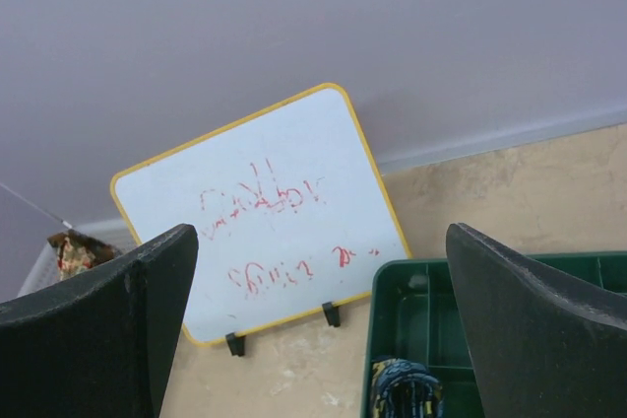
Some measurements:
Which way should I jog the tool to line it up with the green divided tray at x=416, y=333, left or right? right
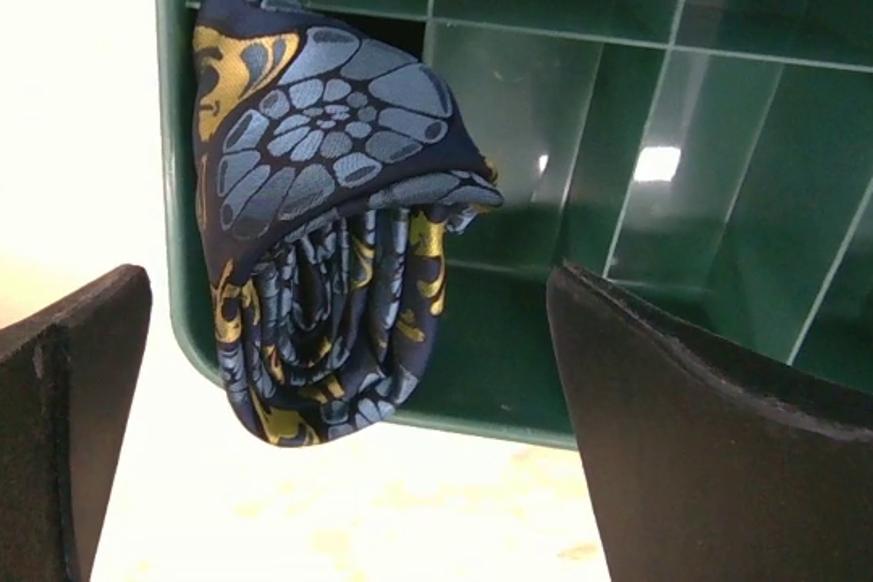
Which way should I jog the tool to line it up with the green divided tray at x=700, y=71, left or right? right
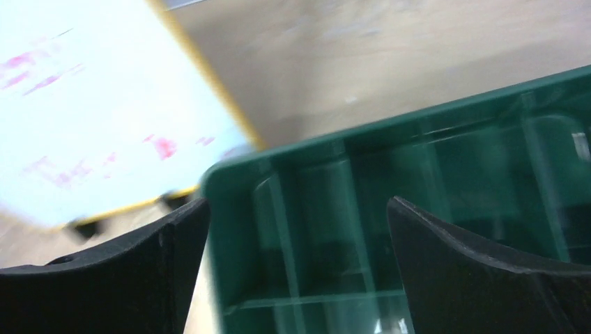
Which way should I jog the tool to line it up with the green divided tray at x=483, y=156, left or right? right
